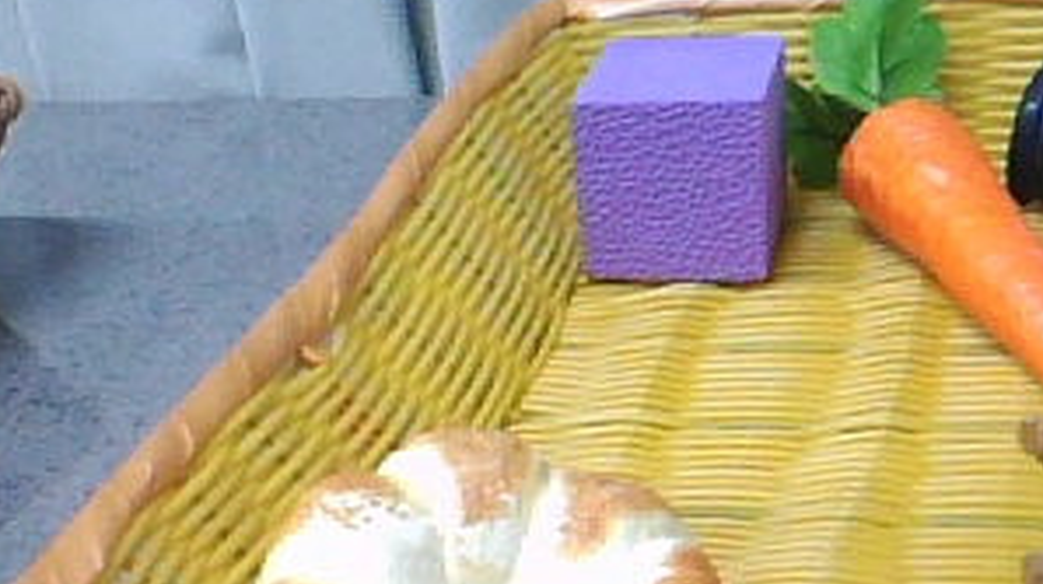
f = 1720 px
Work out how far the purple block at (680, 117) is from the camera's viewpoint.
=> about 52 cm
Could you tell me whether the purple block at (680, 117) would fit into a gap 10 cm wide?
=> yes
